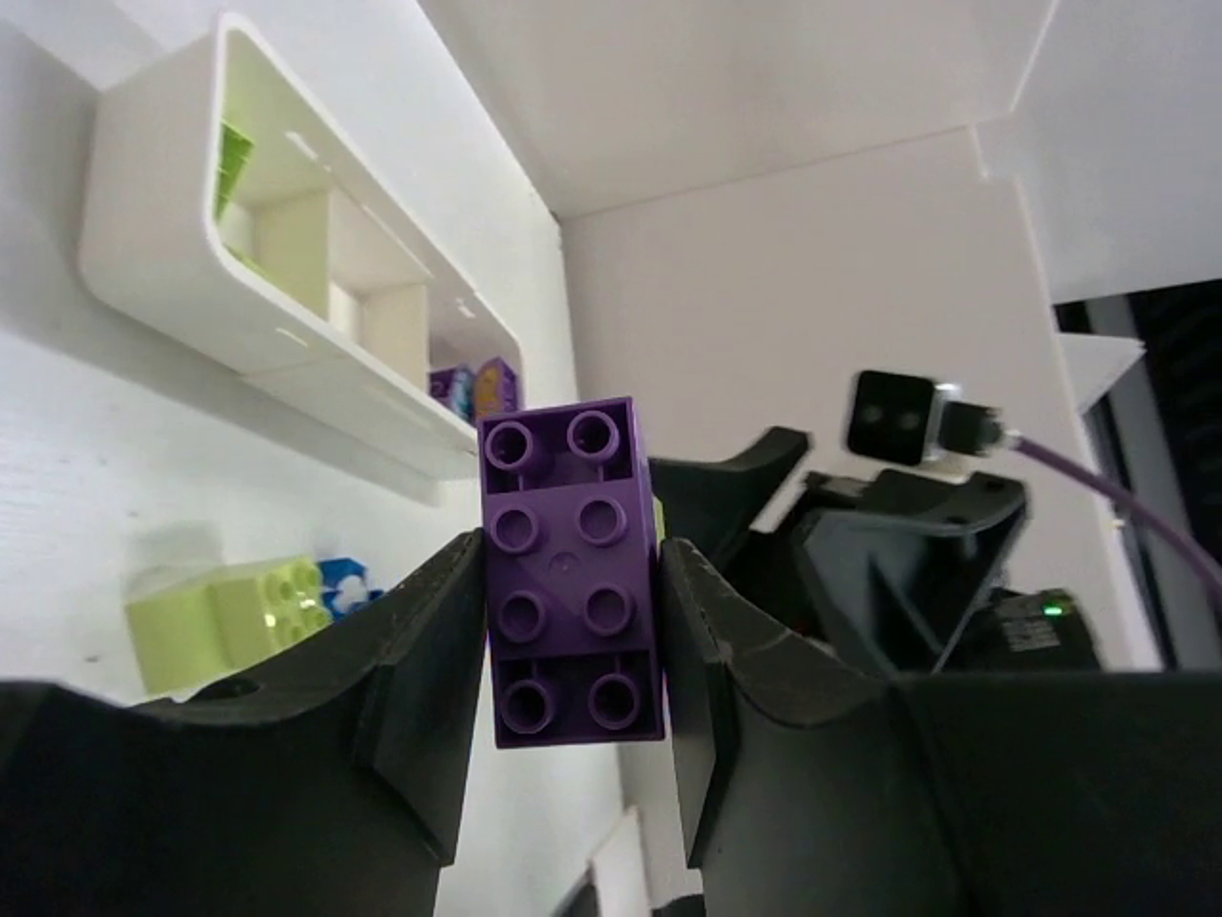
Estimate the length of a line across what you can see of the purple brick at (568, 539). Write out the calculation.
Physical size ≈ 6.3 cm
Opposite edges: (561, 407), (581, 742)
Size in pixels = √((581 - 561)² + (742 - 407)²) = 336 px
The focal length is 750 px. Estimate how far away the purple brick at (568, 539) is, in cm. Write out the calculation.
Distance from the camera = focal length × physical size / size in pixels = 750 × 6.3 / 336 = 14.1 cm
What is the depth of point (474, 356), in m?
0.50
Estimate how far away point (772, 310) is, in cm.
88.4
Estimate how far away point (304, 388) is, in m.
0.32
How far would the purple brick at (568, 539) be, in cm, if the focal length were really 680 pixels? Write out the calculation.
Distance from the camera = focal length × physical size / size in pixels = 680 × 6.3 / 336 = 12.8 cm
